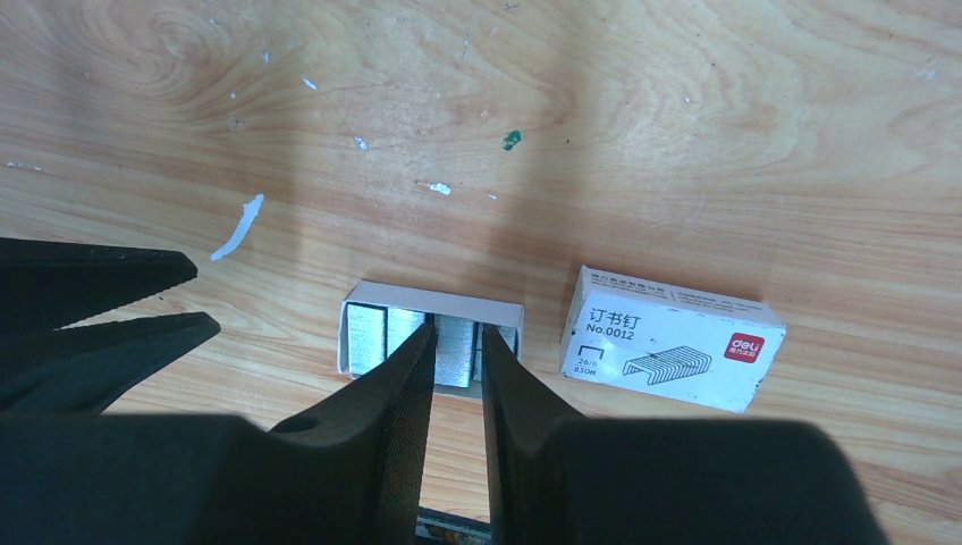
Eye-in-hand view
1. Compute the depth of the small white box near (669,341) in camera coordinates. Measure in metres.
~0.134 m
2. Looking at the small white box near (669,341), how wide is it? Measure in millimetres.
~32 mm
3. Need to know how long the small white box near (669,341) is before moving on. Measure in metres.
~0.056 m
